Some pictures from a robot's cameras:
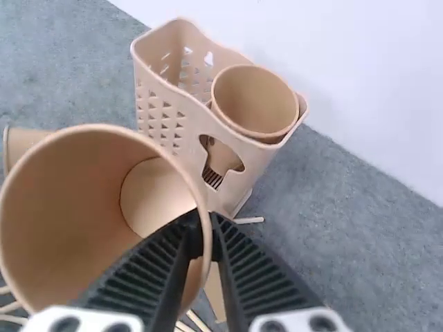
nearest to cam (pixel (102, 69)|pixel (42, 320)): Pixel (42, 320)
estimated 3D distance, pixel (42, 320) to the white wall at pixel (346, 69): 42 cm
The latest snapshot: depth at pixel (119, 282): 9 cm
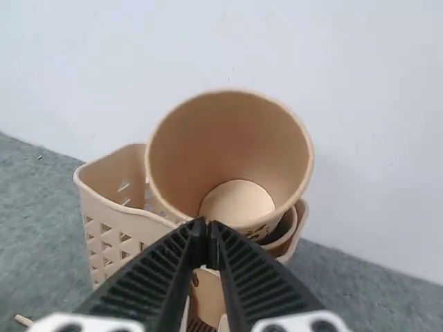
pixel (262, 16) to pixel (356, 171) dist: 20 cm
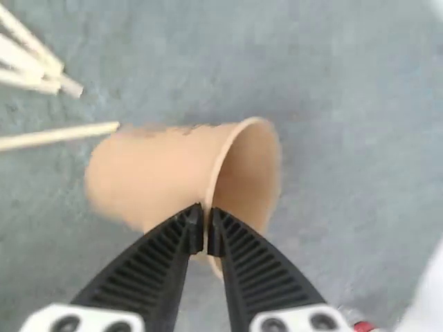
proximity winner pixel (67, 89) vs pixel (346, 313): Pixel (67, 89)
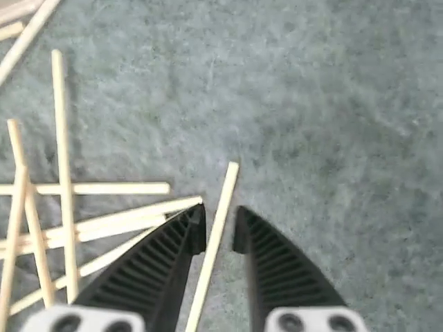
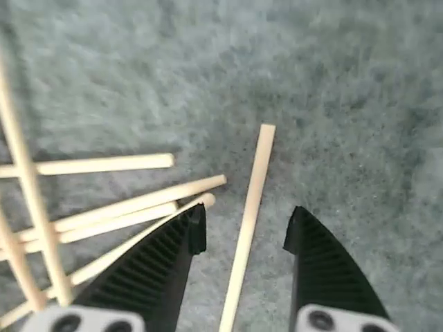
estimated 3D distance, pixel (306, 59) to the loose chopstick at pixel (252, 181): 5 cm
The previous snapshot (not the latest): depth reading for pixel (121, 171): 19 cm
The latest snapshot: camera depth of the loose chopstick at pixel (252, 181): 13 cm
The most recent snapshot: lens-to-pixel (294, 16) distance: 12 cm
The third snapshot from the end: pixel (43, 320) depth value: 7 cm
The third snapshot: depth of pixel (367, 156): 38 cm
